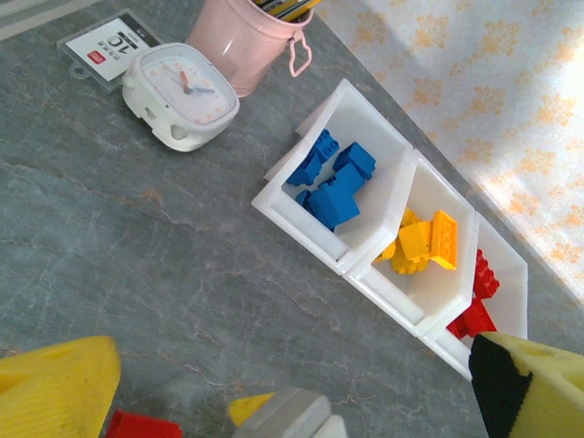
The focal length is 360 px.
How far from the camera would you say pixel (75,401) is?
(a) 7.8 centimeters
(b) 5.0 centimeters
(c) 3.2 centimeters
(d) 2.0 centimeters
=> a
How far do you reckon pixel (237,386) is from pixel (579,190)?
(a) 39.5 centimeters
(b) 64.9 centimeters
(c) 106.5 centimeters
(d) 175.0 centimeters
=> b
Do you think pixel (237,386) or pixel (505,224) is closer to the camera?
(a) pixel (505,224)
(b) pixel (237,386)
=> b
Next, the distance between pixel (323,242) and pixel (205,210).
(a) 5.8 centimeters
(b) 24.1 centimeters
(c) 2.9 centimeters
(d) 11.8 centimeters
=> d
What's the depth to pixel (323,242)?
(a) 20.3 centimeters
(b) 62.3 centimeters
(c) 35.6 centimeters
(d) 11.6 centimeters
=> c
